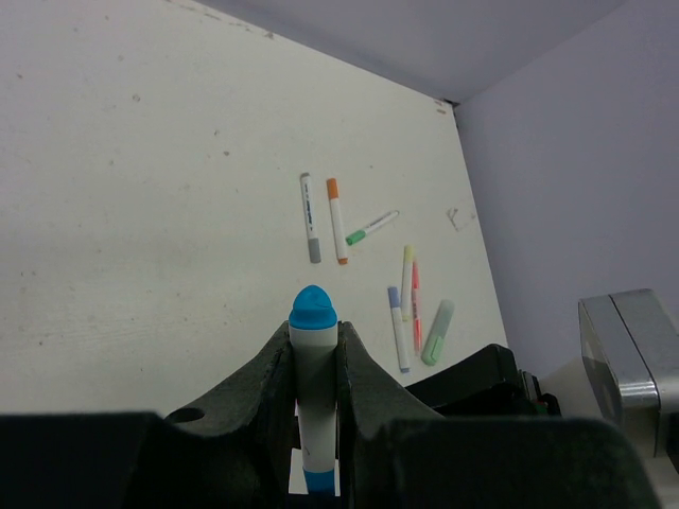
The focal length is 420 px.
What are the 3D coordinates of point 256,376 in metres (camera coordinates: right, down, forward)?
(-0.020, 0.027, 0.092)

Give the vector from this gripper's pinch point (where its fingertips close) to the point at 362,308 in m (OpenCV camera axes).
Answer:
(0.030, 0.044, 0.418)

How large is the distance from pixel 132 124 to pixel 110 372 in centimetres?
24.9

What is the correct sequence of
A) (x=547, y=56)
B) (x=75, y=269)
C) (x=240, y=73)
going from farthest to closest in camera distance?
(x=547, y=56) > (x=240, y=73) > (x=75, y=269)

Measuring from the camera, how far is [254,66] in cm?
55.4

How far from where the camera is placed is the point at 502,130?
0.856 m

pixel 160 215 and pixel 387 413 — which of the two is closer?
pixel 387 413

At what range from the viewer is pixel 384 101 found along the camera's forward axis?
2.383 feet

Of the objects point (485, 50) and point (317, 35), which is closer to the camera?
point (317, 35)

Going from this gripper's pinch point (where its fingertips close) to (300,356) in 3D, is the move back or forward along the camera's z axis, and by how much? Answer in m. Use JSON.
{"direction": "back", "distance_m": 0.029}

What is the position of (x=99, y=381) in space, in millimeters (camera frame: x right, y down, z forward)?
(-212, 106, 352)

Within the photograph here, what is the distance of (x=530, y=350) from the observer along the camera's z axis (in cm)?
80.8

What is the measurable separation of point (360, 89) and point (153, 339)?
1.683 ft

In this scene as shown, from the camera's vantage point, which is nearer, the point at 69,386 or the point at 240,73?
the point at 69,386

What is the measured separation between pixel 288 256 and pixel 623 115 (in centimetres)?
62.3

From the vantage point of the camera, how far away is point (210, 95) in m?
0.498

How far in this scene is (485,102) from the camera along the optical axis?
2.906ft

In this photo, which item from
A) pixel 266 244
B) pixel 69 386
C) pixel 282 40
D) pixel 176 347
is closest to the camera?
pixel 69 386

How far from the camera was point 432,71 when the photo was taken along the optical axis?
79.0 centimetres

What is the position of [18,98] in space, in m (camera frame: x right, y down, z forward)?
(-0.293, -0.143, 0.367)

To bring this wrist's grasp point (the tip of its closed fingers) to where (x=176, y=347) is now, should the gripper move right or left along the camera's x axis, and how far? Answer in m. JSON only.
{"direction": "left", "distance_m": 0.156}

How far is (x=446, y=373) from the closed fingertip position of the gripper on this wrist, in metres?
0.074

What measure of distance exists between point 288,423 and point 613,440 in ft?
0.262

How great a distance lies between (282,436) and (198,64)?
1.702 feet

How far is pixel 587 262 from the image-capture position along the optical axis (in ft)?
2.412

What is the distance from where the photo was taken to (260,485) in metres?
0.065
